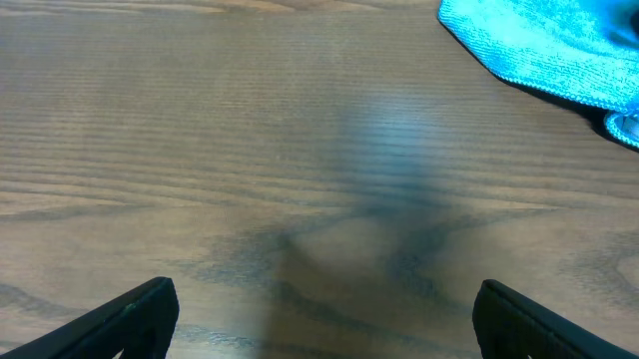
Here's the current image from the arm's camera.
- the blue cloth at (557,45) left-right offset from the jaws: 17.5 cm to the right
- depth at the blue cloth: 23.8 cm
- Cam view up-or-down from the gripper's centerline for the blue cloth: Up
